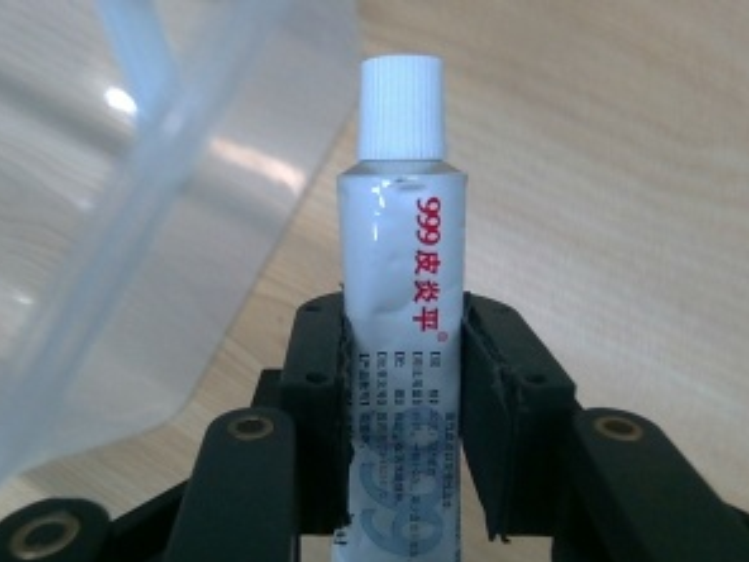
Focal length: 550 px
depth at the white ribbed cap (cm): 9
